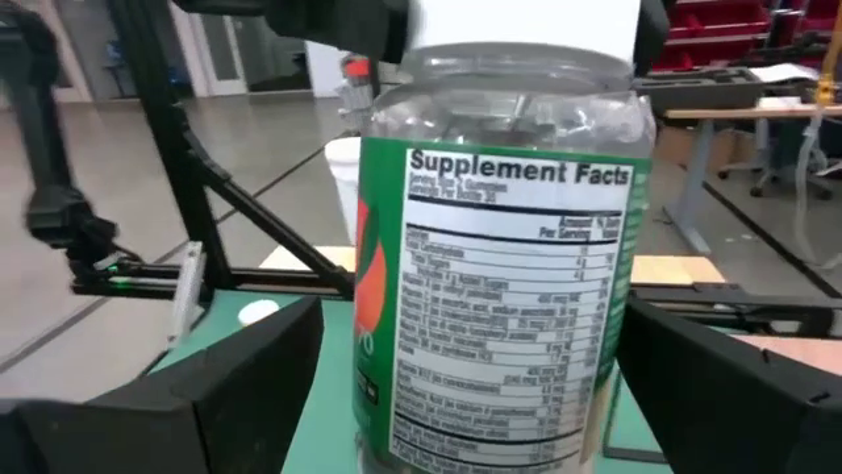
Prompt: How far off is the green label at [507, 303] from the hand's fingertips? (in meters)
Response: 0.036

